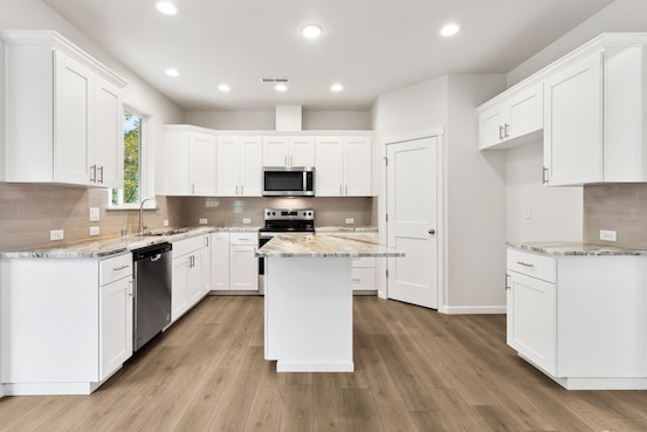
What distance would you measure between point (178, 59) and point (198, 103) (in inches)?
62.2

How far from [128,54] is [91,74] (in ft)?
3.22

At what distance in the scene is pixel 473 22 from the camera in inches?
109

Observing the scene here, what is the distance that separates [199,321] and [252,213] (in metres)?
2.09

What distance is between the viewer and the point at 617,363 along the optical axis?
2.30m

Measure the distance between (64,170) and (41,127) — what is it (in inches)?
12.1

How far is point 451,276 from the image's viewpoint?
391 centimetres

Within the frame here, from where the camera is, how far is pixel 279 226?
16.9ft

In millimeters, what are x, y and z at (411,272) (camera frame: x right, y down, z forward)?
(1131, 726, 4244)

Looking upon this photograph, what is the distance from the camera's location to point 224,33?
9.29 ft

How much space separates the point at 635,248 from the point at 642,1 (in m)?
1.75

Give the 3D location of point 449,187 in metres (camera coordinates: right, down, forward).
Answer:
(1.50, -0.34, 3.89)

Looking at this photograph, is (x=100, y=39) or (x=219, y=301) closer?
(x=100, y=39)

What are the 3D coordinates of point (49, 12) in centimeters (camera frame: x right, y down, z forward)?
(-215, -160, 240)

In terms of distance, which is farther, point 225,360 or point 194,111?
point 194,111

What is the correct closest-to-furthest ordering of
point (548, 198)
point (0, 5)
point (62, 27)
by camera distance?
point (0, 5)
point (62, 27)
point (548, 198)

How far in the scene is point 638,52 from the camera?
2224mm

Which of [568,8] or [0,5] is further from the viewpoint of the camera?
[568,8]

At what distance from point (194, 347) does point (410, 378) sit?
6.16 ft

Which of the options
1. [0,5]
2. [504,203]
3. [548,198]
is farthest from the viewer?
[504,203]

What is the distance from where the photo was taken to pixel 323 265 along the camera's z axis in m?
2.47

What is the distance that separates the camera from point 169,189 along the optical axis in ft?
14.8

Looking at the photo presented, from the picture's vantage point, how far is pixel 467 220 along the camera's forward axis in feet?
12.8
